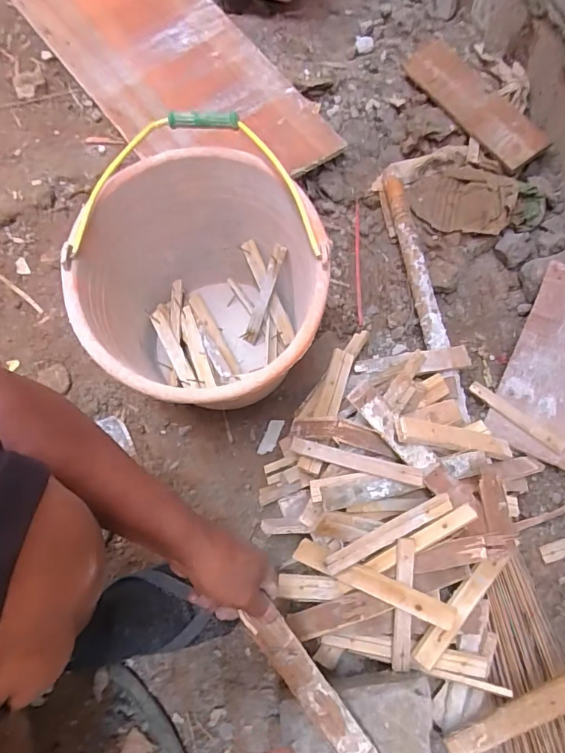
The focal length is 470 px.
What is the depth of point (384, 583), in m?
0.551
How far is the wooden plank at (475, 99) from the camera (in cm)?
88.6
